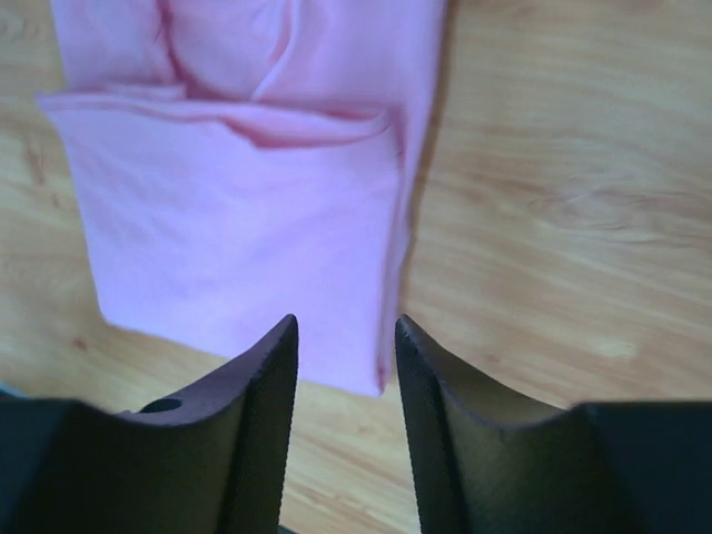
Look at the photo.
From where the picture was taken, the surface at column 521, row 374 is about 26.1 cm away.
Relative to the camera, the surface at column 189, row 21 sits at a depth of 24.1 cm.
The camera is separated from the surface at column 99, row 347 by 39.5 cm.
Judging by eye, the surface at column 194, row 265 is 31.0 cm from the camera.
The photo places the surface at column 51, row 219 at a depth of 34.9 cm.
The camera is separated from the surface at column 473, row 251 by 24.2 cm.
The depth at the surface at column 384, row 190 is 23.0 cm.
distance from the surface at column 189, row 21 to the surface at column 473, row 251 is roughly 20.6 cm
